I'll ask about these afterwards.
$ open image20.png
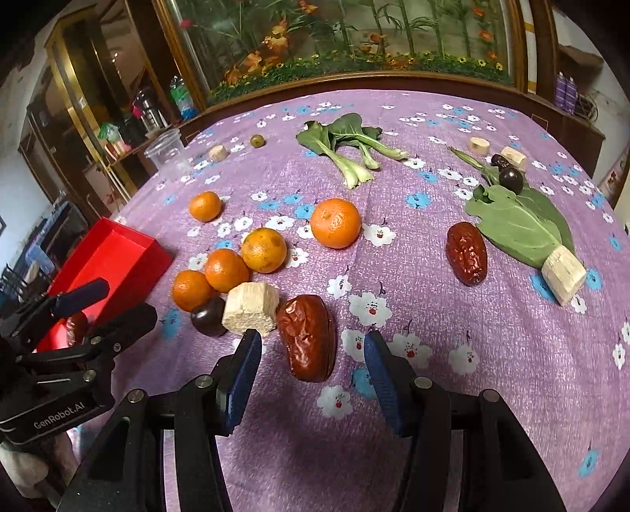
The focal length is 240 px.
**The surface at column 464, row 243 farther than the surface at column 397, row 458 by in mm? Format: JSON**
{"answer_mm": 45}

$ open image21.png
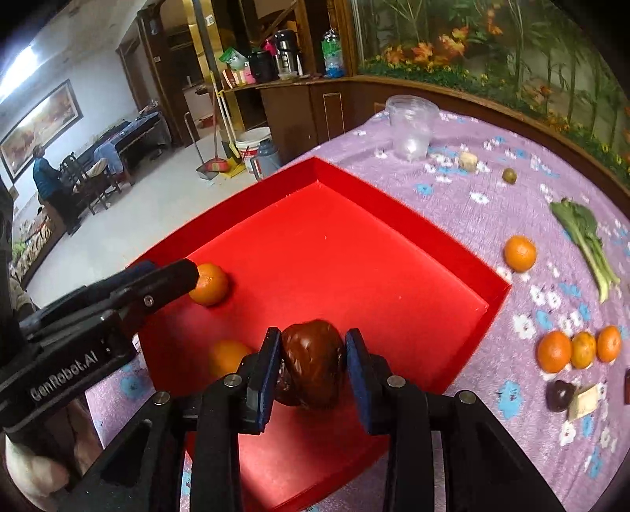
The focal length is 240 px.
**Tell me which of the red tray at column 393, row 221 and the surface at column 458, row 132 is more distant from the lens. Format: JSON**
{"answer": "surface at column 458, row 132"}

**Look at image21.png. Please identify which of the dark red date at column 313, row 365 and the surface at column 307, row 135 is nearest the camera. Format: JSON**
{"answer": "dark red date at column 313, row 365"}

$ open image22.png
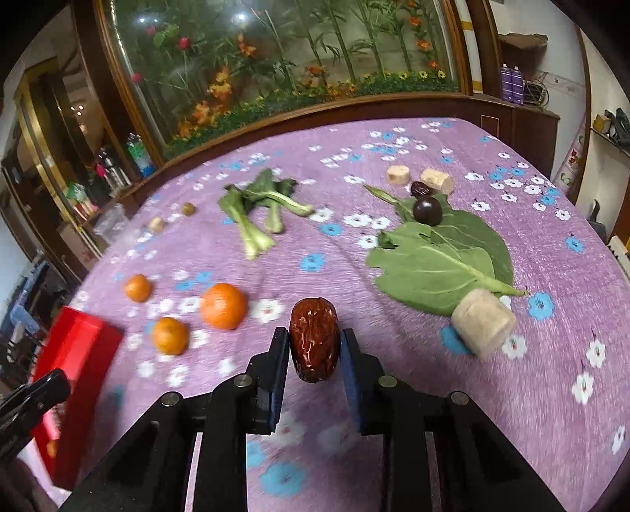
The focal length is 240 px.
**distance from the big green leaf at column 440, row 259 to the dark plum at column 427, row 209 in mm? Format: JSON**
{"answer_mm": 58}

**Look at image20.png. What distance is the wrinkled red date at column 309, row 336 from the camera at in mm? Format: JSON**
{"answer_mm": 117}

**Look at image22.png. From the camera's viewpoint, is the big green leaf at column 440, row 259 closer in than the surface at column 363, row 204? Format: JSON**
{"answer": true}

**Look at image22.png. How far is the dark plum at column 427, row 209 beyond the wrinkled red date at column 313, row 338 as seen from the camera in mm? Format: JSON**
{"answer_mm": 78}

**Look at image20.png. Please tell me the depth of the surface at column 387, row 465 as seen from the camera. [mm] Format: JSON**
{"answer_mm": 86}

